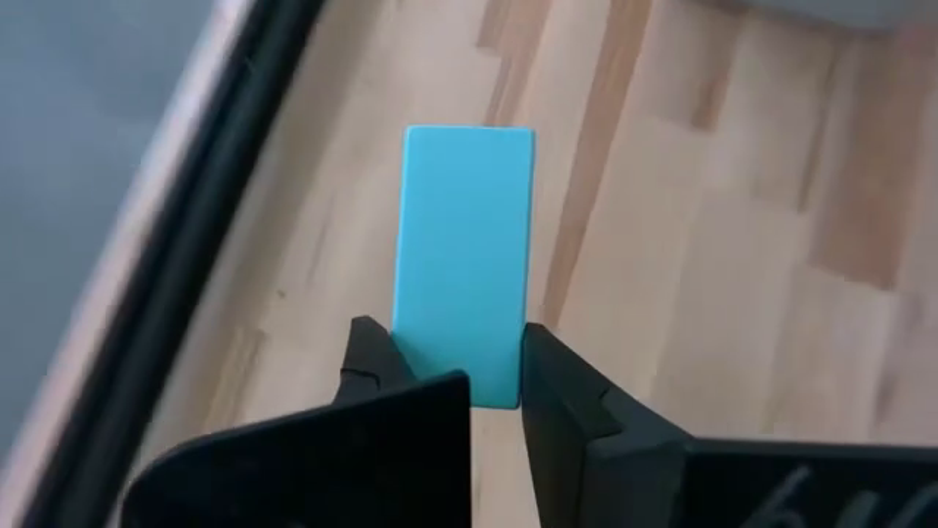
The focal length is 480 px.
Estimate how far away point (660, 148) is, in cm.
20.5
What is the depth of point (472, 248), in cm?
9.6
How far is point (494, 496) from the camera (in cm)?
18.0
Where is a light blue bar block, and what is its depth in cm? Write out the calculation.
Pixel: (465, 251)
Edges: (394, 261), (528, 269)
Span in pixels = √((528 − 394)² + (269 − 261)²) = 134 px
True span ≈ 2.7 cm
Distance from the camera = focal length × true span ÷ span in pixels = 480 × 2.7 ÷ 134 = 9.7 cm
